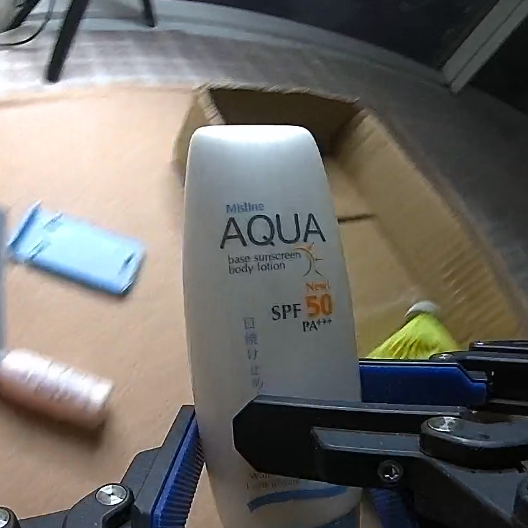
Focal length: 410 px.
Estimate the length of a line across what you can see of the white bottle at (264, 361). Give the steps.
Physical size ≈ 4.5 cm
Edge pixels: (191, 369), (356, 352)
Size in pixels = sqrt((356 - 191)^2 + (369 - 352)^2) = 166 px
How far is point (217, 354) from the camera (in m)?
0.101
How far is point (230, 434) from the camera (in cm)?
9.9
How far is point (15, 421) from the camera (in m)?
0.159
